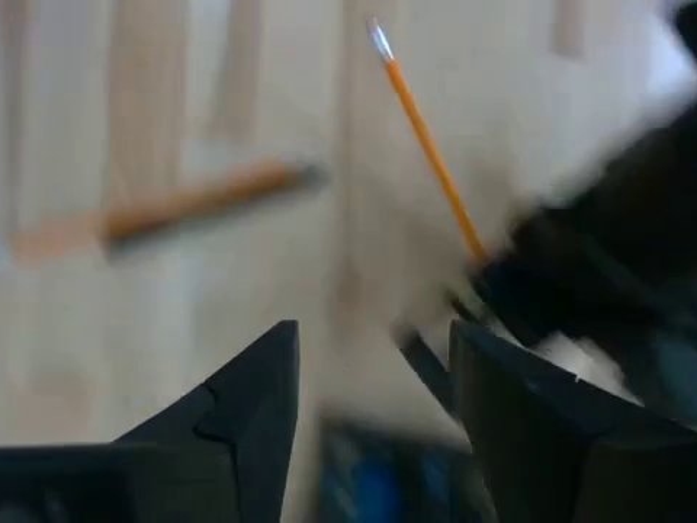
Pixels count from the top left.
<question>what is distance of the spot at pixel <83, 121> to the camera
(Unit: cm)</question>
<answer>27.7 cm</answer>
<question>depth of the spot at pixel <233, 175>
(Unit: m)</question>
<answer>0.292 m</answer>
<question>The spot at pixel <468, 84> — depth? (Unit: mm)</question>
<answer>324 mm</answer>
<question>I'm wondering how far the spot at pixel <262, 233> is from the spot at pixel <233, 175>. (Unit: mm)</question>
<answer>40 mm</answer>
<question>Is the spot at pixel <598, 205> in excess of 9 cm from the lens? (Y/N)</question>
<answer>Y</answer>
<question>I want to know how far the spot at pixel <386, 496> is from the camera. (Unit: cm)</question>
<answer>28.8 cm</answer>
